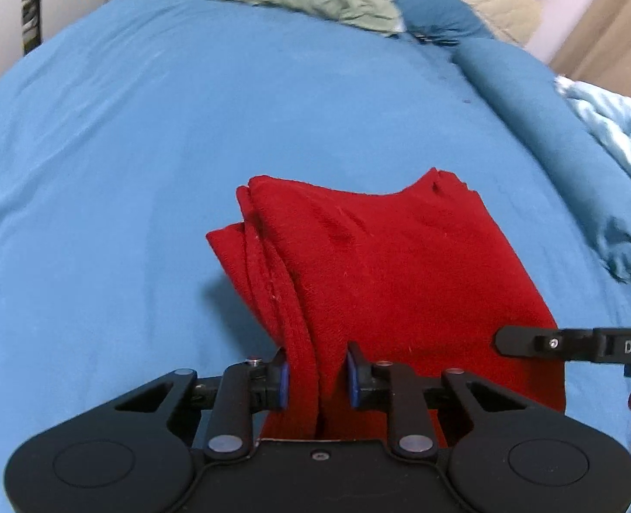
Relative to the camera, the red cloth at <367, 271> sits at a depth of 17 cm.
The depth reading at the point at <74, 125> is 27 cm.
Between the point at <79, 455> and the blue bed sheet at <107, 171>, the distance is 29 cm.
